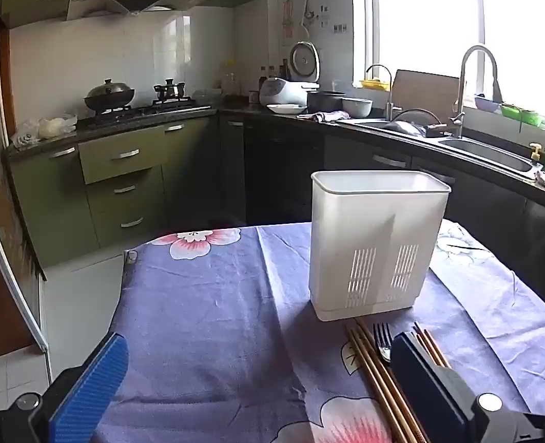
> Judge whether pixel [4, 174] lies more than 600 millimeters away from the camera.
Yes
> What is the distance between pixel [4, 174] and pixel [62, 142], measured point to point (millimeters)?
363 millimeters
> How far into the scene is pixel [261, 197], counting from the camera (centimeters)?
176.1 centimeters
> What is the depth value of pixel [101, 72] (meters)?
1.776 meters
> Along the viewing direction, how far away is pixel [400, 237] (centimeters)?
30.4 centimeters
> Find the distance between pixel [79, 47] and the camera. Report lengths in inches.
63.2 inches
